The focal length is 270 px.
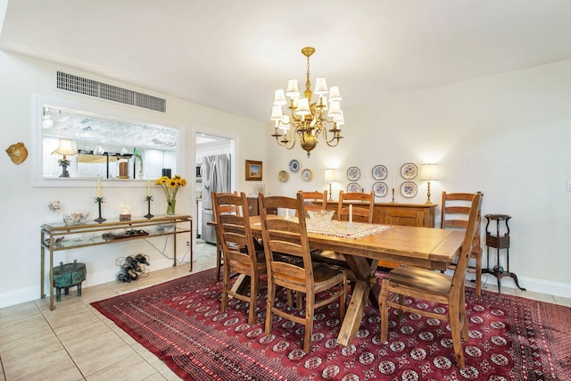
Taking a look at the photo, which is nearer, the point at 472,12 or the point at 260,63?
the point at 472,12

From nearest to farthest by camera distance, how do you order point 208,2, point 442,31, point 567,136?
1. point 208,2
2. point 442,31
3. point 567,136

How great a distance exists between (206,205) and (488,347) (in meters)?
4.86

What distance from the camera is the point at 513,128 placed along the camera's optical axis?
3.23 meters

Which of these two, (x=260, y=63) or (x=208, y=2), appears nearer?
(x=208, y=2)

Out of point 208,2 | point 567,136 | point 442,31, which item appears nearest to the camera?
point 208,2

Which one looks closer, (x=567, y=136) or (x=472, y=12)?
(x=472, y=12)

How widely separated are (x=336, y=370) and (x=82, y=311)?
7.85ft

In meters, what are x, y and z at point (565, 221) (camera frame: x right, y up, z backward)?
(3.06, -0.34, -2.97)

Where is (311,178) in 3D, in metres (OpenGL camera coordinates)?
(0.49, 0.23, -5.01)

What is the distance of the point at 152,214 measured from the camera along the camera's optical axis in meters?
3.75

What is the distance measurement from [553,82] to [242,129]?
4.37m

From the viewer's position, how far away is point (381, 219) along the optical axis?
3.77 metres

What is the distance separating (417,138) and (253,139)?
9.72ft

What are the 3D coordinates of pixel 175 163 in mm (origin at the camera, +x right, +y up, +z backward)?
(-1703, 414, -4199)

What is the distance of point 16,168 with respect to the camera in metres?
2.78

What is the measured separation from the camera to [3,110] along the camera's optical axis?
2695mm

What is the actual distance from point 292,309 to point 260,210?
3.76 feet

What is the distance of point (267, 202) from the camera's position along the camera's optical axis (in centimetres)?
204

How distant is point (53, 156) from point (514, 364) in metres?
4.72

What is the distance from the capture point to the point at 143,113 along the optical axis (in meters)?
3.74

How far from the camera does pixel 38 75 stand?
289cm

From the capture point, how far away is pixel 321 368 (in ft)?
5.66
